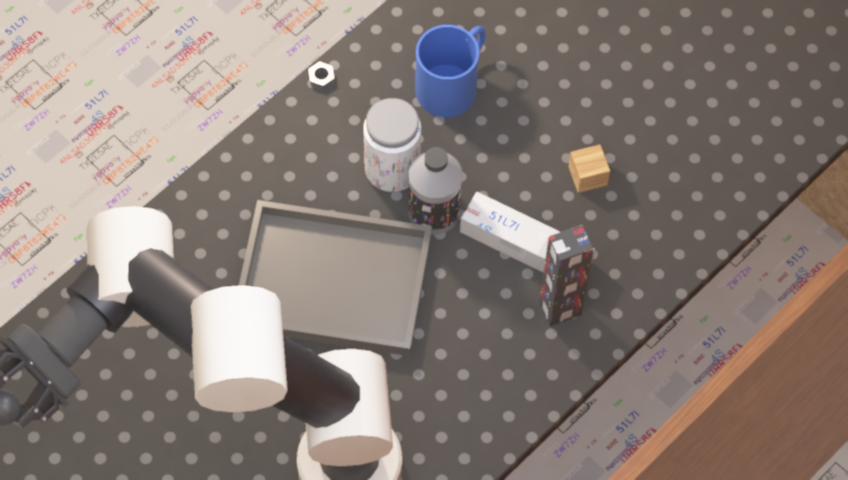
Measured from the camera, the farther of pixel 61,393 and pixel 110,176 is pixel 110,176.
Measured from the camera, the farther of the mug at 448,69 and pixel 126,293 is the mug at 448,69.
Seen from the camera, the nut at 318,70 lies at a depth of 3.14 m.
The box at 565,275 sits 2.85 m from the camera.
The estimated depth of pixel 383,327 from the camera is 2.98 m.
The straight-line distance between pixel 454,101 and the nut at 318,70 is 0.20 m.
Measured from the camera, pixel 755,142 is 3.11 m away.
